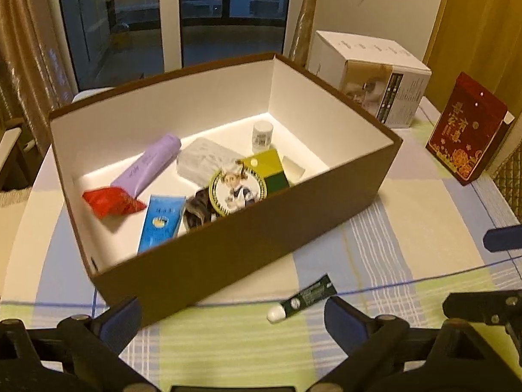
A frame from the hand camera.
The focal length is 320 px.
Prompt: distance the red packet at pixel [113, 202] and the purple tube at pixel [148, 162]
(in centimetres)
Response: They're about 8.4cm apart.

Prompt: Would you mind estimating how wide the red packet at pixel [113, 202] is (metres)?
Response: I'd put it at 0.035m.

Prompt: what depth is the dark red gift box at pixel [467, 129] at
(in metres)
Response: 0.386m.

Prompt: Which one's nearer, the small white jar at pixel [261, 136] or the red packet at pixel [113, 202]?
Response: The red packet is the nearer one.

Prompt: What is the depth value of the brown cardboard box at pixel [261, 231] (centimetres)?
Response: It's roughly 27.0cm from the lens.

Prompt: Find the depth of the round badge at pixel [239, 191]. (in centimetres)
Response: 34.4cm.

